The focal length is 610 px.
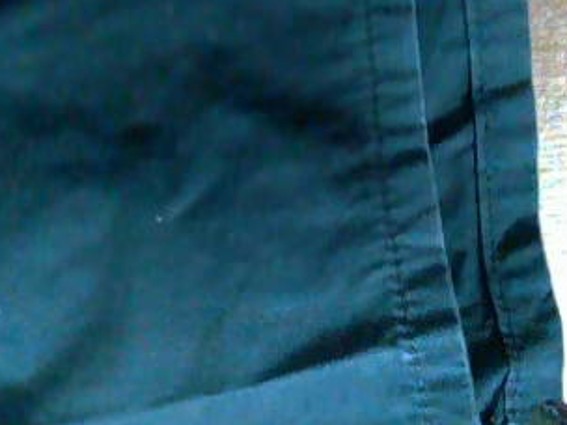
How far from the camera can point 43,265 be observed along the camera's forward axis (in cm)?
19.0

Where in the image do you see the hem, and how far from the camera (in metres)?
(448, 304), 0.174 metres

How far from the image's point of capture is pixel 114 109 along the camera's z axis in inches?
6.89

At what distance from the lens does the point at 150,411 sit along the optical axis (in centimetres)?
20.0

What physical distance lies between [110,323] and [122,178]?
48 millimetres

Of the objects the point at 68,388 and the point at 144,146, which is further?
the point at 68,388

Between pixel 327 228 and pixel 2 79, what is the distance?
0.346 feet

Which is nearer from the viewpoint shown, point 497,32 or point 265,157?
point 497,32

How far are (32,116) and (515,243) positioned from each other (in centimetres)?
14.4

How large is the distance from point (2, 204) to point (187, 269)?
62 mm

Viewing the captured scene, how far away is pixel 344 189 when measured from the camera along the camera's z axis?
0.564ft

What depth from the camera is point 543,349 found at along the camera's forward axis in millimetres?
172

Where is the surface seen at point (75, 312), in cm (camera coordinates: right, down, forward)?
(-6.7, 3.2, 19.2)

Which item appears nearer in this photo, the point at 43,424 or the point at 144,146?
the point at 144,146

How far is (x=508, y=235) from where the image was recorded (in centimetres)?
16.6

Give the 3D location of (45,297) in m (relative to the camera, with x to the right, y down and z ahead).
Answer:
(-0.077, 0.027, 0.192)

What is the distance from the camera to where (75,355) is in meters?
0.197

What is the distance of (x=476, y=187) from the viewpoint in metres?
0.164
